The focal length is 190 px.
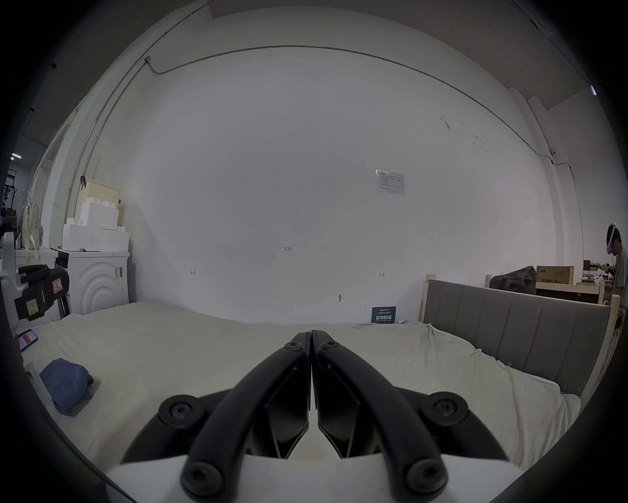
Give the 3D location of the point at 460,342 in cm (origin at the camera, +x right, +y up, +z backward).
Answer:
(67.7, -41.8, -62.3)

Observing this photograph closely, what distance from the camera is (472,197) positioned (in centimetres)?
121.9

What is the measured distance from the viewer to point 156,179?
3.508 ft

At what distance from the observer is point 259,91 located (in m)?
1.12

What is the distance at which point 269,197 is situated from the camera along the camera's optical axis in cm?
111.9

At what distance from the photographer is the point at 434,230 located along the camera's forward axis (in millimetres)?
1182

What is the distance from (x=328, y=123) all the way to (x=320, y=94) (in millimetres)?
334

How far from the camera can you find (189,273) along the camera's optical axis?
1071 millimetres

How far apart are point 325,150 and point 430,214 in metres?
0.89

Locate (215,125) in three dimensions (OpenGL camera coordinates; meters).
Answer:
(-0.770, 0.983, -1.103)

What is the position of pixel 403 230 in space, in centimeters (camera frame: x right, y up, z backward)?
(60.4, 14.6, -116.5)

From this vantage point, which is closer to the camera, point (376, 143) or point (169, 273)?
point (169, 273)

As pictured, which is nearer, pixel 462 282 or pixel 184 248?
pixel 184 248

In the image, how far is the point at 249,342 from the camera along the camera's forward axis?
2.494ft

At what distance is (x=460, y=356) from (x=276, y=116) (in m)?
1.80

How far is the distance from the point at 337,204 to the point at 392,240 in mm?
431

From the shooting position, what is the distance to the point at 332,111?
1.16m

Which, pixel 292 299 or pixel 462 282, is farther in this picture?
pixel 462 282

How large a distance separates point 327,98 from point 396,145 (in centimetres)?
66.8

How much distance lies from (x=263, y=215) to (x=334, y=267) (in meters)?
0.54

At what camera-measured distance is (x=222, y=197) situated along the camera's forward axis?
1.10m
